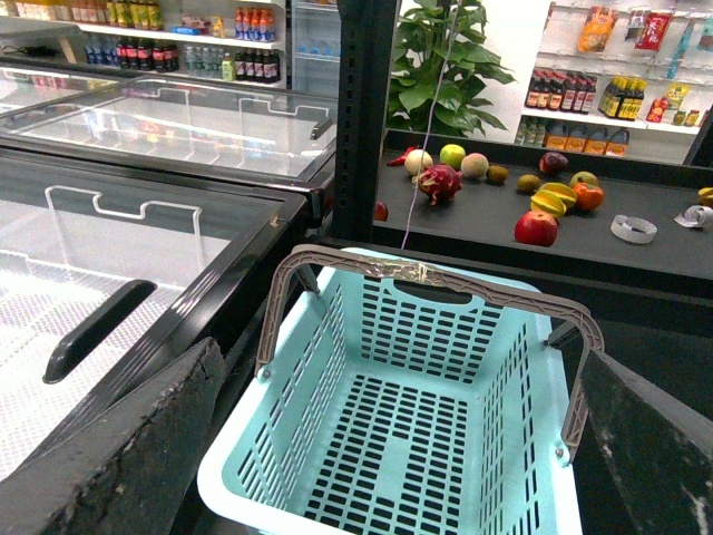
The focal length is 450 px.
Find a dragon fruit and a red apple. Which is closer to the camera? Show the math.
Dragon fruit: pixel (439, 181), depth ≈ 122.3 cm
Red apple: pixel (536, 229), depth ≈ 105.5 cm
Comparison: 105.5 < 122.3
Closer: red apple
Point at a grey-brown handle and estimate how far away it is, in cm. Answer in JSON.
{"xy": [380, 268], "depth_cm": 38.4}
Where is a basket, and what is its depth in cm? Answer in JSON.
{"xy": [404, 411], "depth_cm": 64.3}
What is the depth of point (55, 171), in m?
0.913
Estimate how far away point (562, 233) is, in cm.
118.0
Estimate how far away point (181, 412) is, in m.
0.082
